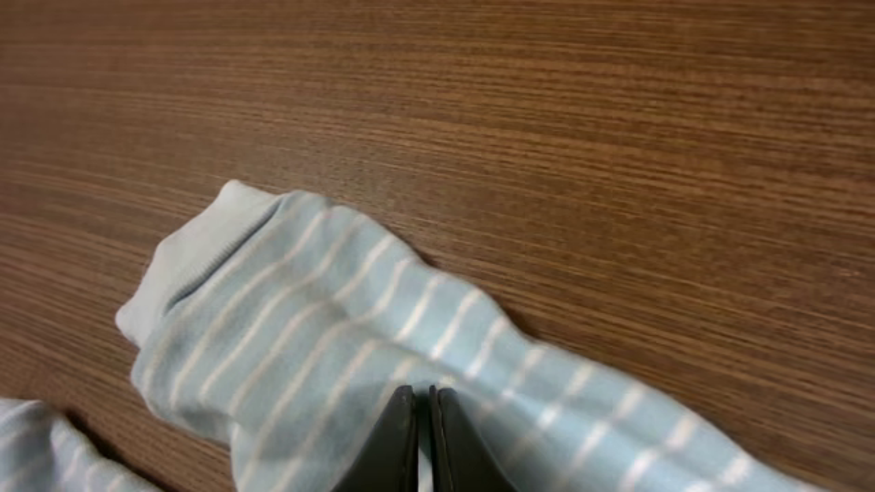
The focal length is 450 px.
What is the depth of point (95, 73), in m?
0.211
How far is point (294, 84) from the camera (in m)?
0.167
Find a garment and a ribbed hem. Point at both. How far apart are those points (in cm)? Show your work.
Garment: pixel (290, 315), depth: about 11.9 cm
Ribbed hem: pixel (196, 248), depth: about 13.7 cm
Gap in the image plane: about 3.9 cm
Depth gap = 13.7 - 11.9 = 1.8 cm
Total distance = sqrt(gap in the image plane^2 + depth gap^2) = sqrt(3.9^2 + 1.8^2) = 4.3 cm
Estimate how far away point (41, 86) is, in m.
0.221
